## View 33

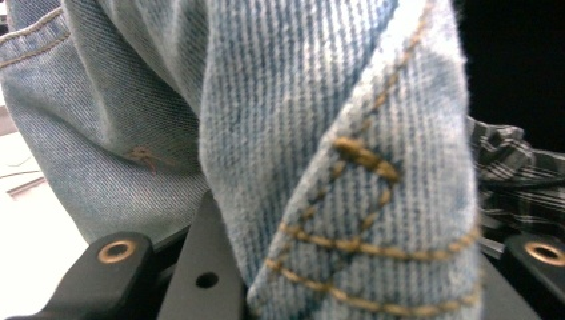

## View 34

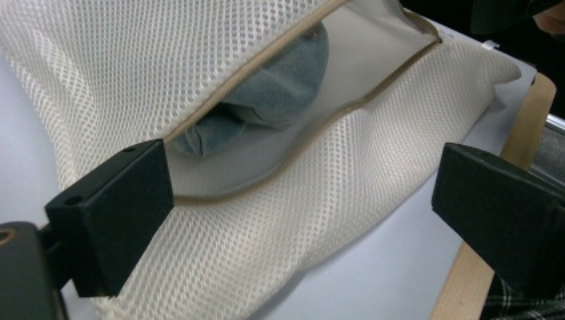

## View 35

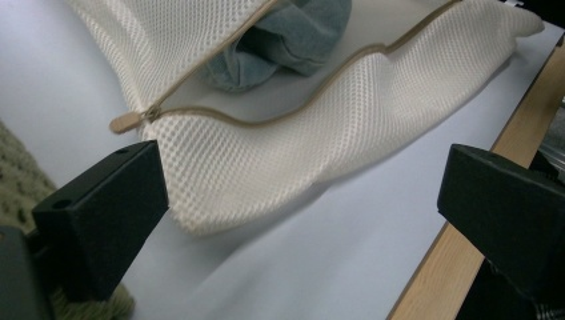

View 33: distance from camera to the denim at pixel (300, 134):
0.054 metres
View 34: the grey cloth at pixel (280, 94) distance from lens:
0.178 metres
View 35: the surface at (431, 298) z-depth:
0.162 metres
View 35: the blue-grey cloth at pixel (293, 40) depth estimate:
0.198 metres
